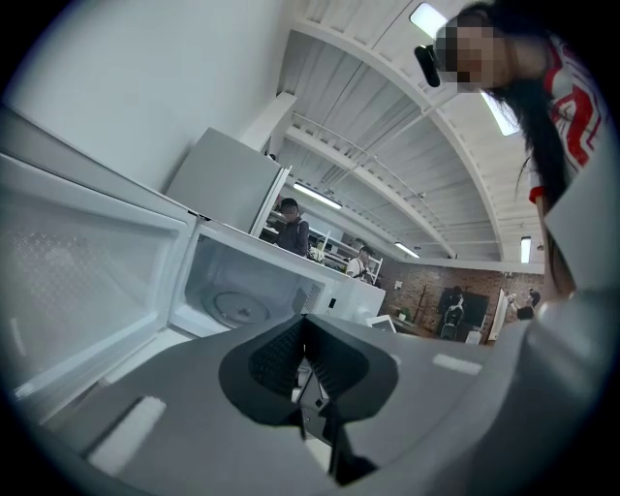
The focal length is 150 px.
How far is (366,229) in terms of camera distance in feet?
11.850

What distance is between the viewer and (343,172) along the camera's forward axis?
239.3cm

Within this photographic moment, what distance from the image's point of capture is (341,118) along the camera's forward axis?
148.8 cm

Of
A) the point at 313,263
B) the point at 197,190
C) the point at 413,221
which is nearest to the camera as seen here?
the point at 313,263

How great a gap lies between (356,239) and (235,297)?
333.9 centimetres

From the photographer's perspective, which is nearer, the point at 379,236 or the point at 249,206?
the point at 249,206

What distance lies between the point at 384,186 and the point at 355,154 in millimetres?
743

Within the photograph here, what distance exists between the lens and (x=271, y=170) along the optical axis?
733 millimetres

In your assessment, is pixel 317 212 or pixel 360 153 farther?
pixel 317 212

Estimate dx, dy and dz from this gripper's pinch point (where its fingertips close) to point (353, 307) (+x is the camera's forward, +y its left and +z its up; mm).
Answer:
(169, -82, -70)

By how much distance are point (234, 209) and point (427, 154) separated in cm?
225.4

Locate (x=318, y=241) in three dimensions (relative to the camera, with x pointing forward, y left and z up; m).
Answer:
(3.435, -0.219, 0.128)

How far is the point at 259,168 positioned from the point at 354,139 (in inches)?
68.52

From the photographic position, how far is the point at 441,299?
261.4cm

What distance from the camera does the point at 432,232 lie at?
8.720 ft

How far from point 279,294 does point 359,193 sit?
111.04 inches

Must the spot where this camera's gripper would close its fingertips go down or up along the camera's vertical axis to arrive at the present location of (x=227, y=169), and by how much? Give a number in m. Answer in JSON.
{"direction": "up", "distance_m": 0.444}

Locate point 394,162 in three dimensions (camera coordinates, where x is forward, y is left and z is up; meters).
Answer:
(1.777, -1.248, 1.238)

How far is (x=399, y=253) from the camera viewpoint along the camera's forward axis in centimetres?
373.4

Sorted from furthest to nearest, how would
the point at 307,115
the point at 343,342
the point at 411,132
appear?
the point at 307,115 → the point at 411,132 → the point at 343,342

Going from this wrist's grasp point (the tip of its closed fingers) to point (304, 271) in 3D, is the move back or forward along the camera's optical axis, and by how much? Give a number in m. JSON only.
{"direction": "forward", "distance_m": 0.176}

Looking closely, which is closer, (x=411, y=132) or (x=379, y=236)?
(x=411, y=132)

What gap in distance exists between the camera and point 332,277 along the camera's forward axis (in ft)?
0.988

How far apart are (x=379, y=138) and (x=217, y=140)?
6.244 ft

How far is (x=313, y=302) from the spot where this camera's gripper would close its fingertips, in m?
0.222

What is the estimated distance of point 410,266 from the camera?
147.44 inches

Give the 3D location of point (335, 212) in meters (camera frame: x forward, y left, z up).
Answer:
(3.650, -0.683, 0.884)
